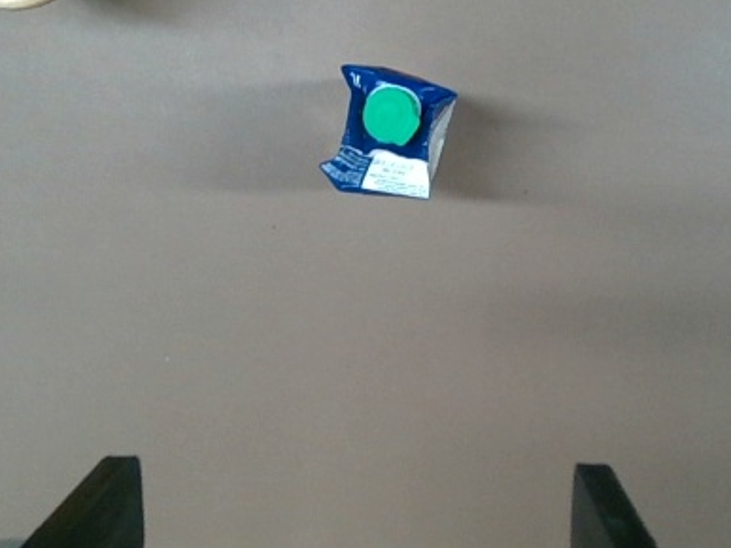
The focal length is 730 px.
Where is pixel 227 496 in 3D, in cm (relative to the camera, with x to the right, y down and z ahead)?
(-12.6, 20.4, 69.6)

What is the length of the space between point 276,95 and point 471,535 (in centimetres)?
43.3

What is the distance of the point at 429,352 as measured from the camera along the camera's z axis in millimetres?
649

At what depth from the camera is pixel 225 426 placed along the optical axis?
0.681 m

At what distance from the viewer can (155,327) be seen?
66.6cm

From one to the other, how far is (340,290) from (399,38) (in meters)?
0.219

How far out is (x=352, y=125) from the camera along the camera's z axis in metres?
0.421

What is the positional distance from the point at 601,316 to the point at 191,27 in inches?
16.74

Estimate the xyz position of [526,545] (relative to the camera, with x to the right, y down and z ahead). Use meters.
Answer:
(0.149, 0.249, 0.682)

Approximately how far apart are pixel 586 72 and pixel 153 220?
388mm

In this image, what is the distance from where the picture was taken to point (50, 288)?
66.6cm

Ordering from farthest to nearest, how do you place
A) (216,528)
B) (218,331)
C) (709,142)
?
(216,528) → (218,331) → (709,142)

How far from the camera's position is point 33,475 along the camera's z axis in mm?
709

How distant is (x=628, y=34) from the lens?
57.3cm

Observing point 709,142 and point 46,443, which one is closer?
point 709,142

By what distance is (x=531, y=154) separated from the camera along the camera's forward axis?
60.2 centimetres

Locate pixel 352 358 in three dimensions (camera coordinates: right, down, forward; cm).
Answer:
(-1.1, 7.3, 65.6)

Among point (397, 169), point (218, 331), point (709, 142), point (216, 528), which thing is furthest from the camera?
point (216, 528)

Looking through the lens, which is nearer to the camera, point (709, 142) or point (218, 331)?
point (709, 142)

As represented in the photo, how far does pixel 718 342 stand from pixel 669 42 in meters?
0.261

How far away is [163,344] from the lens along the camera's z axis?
66.9 centimetres

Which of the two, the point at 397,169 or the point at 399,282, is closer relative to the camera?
the point at 397,169

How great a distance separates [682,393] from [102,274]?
1.712 feet
